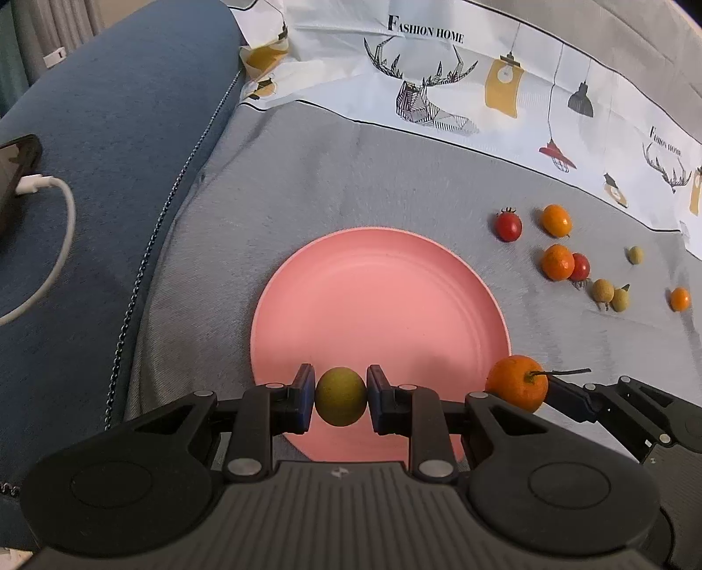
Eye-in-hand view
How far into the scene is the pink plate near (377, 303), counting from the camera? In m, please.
about 0.261 m
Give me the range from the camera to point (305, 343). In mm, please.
about 237 mm
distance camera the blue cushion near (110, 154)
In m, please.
about 0.164 m
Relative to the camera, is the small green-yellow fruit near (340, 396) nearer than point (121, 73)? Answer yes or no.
yes
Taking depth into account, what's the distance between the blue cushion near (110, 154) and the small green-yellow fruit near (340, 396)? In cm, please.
about 21.0 cm
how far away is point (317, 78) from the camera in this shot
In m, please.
about 0.408 m
